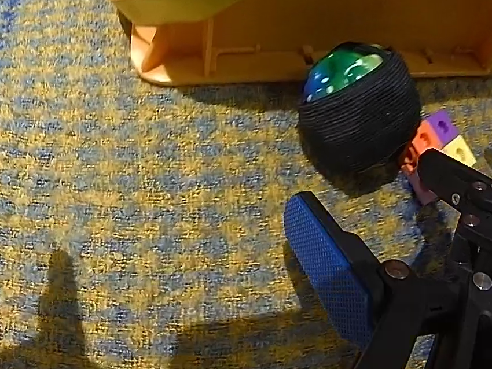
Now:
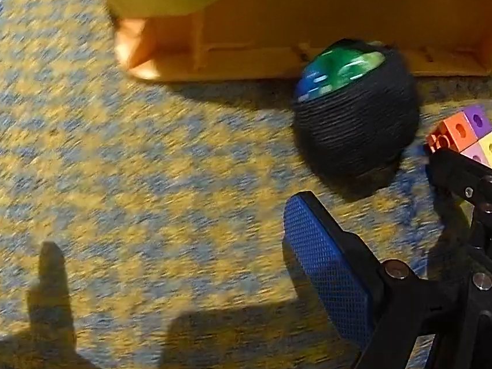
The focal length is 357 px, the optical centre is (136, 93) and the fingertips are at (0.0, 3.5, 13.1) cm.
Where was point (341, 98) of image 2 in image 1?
[343, 98]
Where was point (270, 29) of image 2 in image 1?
[276, 34]
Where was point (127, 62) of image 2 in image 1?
[141, 66]
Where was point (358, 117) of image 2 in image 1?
[360, 116]
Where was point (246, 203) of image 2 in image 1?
[255, 199]
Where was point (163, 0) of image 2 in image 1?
[175, 7]
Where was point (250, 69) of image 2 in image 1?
[258, 72]
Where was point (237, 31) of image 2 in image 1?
[245, 36]
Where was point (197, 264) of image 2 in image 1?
[210, 257]
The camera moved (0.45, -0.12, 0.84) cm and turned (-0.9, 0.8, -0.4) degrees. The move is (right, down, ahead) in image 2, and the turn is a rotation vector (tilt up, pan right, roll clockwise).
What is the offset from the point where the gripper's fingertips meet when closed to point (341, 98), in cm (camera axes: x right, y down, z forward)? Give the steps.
Match in image 1: (343, 98)
Lens distortion: too large to triangulate
Estimated depth ≈ 12.2 cm
Right of the camera ≈ 8.0 cm
Down from the camera ≈ 0.2 cm
Offset = (right, down, depth) − fingertips = (8.0, 0.2, 12.2) − (0.0, 3.5, 13.1) = (8.0, -3.3, -0.9) cm
Between the fingers? no
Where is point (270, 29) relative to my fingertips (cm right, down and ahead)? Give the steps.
Match in image 1: (276, 34)
Lens distortion: too large to triangulate
Estimated depth ≈ 16.9 cm
Right of the camera ≈ 6.7 cm
Down from the camera ≈ -3.2 cm
Offset = (right, down, depth) − fingertips = (6.7, -3.2, 16.9) − (0.0, 3.5, 13.1) = (6.7, -6.7, 3.8) cm
Between the fingers? no
